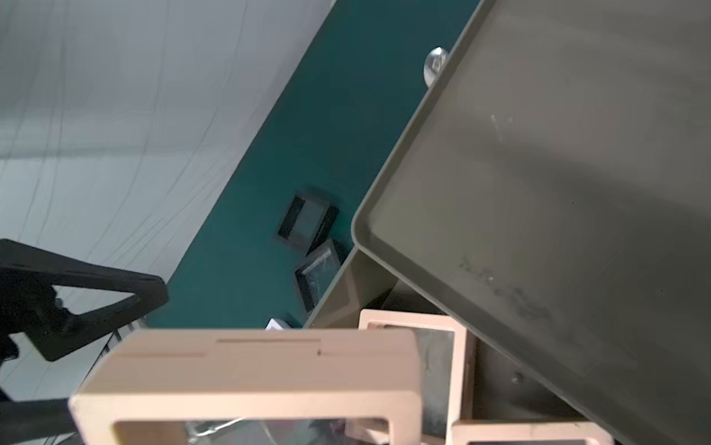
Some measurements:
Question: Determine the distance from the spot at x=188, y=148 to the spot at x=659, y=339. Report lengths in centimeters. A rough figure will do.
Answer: 64 centimeters

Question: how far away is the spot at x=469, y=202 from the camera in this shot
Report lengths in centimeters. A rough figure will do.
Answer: 18 centimeters, roughly.

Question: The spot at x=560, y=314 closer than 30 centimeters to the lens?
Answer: yes

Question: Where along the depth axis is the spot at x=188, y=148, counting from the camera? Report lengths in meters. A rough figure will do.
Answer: Depth: 0.63 meters.

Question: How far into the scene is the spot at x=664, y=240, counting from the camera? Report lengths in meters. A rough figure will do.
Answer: 0.13 meters from the camera.

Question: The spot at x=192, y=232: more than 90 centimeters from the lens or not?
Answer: no

